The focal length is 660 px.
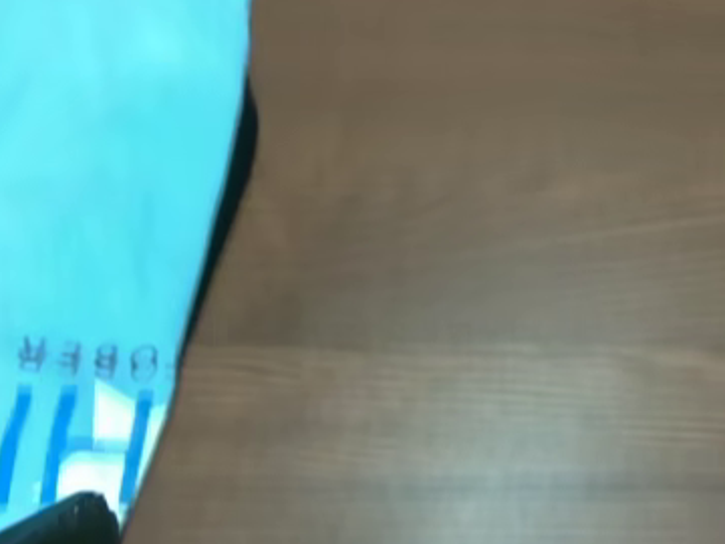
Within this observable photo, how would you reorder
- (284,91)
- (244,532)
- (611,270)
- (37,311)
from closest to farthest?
1. (244,532)
2. (37,311)
3. (611,270)
4. (284,91)

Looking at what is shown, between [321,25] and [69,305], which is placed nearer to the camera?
[69,305]

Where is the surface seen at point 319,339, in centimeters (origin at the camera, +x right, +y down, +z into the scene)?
(-2.3, 3.8, 37.0)

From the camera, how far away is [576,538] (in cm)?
31.9

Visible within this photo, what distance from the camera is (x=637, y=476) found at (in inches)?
13.03

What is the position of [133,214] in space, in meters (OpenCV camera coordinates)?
(-0.128, -0.032, 0.388)

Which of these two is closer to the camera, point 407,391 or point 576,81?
point 407,391

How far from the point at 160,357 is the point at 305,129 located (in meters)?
0.173

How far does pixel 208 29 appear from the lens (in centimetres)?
44.4

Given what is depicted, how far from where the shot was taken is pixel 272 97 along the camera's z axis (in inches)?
17.54

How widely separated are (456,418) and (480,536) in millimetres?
62

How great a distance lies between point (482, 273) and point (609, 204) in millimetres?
98

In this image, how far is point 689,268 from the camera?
1.258 ft

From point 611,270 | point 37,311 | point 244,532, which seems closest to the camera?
point 244,532

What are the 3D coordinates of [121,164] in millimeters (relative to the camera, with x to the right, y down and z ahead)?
(-139, -63, 402)

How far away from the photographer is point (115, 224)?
384 millimetres

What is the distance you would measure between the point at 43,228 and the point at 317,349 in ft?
0.538

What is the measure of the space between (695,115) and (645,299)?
151 millimetres

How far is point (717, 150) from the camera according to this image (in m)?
0.422

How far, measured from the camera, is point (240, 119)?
0.428m

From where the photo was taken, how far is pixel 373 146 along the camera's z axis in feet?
1.404

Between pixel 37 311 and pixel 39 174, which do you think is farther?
pixel 39 174

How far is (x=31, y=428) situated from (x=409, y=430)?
18.3 centimetres
